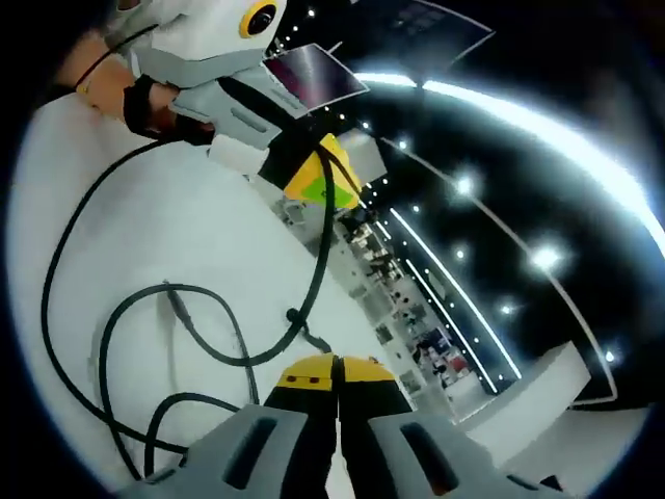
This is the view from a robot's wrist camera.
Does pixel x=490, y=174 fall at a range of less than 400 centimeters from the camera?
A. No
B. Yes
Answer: B.
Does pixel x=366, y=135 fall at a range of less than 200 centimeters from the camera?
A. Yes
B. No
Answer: B.
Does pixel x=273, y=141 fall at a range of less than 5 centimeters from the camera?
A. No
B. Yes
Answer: A.
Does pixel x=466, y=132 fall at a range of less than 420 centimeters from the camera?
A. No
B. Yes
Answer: B.
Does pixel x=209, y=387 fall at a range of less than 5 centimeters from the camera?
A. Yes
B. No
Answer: B.
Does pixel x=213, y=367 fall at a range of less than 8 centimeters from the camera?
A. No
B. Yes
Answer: A.
